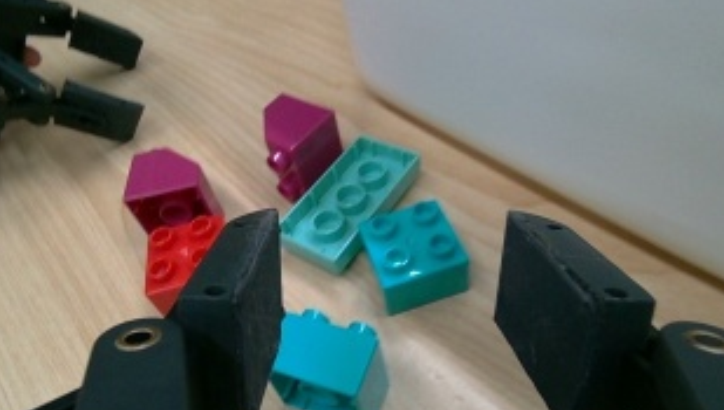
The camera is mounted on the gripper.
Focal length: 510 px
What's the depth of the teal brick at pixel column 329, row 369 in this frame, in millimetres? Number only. 140
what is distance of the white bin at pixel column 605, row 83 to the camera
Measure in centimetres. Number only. 15.2
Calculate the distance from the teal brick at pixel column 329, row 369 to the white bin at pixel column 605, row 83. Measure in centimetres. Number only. 11.5
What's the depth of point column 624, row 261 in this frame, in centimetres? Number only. 18.5
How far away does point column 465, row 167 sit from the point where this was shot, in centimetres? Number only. 22.9
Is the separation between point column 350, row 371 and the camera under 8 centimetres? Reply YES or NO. NO
